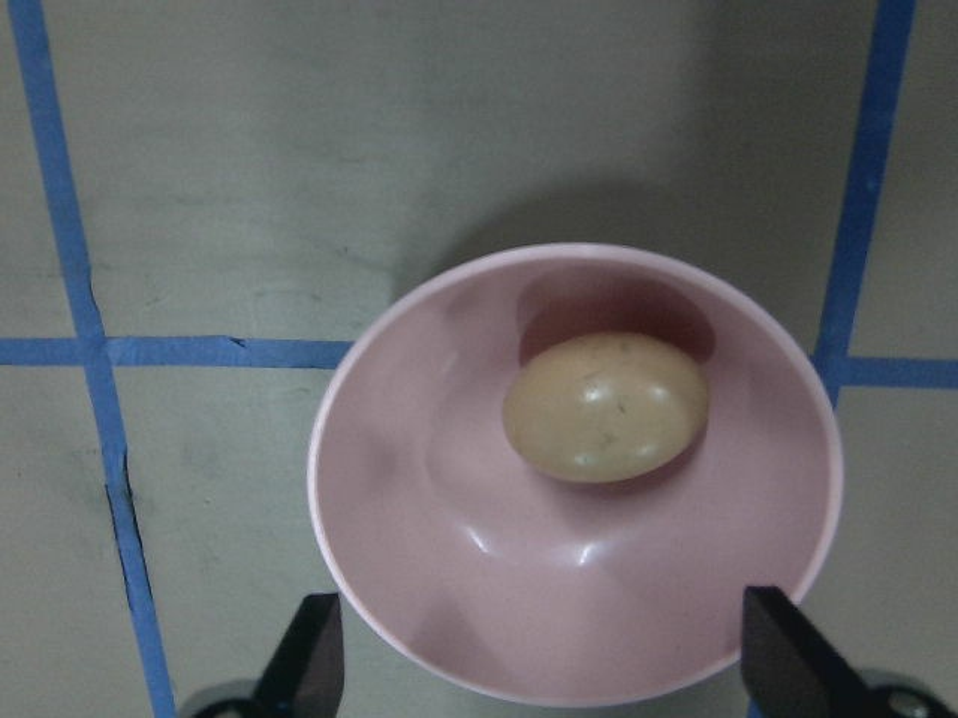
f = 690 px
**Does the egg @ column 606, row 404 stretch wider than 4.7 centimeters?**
yes

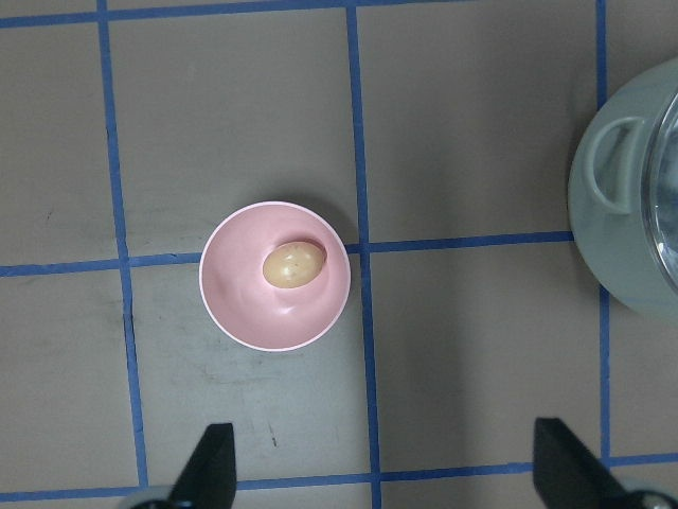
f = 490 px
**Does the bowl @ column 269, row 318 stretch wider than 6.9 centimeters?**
yes

